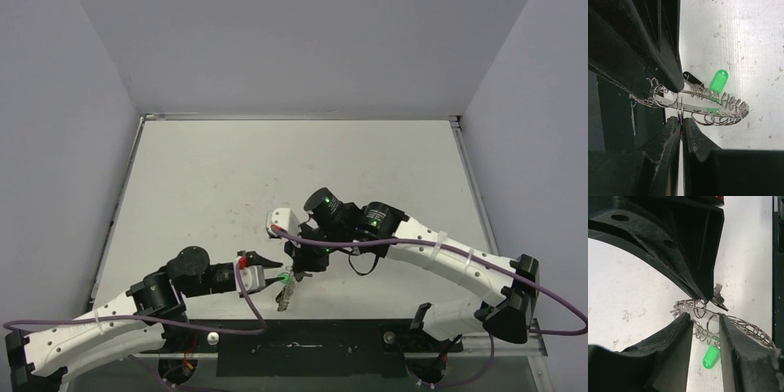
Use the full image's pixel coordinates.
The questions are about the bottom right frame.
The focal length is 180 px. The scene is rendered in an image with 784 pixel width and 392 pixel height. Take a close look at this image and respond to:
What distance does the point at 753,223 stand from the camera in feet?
1.50

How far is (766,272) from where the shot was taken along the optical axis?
14.65 inches

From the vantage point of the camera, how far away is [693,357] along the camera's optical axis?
0.35 m

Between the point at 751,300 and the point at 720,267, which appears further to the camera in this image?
the point at 720,267

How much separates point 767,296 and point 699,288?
0.25 metres

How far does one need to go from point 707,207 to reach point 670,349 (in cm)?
9.5

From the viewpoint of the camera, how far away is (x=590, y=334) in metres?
0.49

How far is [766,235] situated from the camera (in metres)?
0.42

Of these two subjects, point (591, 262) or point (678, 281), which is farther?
point (591, 262)

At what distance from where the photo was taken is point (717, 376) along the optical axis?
1.020 ft

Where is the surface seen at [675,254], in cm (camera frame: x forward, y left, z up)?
(11.7, 0.6, 2.6)

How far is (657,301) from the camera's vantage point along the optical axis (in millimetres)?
454

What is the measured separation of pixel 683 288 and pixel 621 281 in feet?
1.41

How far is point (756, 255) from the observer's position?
0.40m

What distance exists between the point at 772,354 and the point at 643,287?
487 mm

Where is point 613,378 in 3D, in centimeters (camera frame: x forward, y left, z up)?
(4.4, 1.7, -2.0)

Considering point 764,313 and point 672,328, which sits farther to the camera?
point 764,313
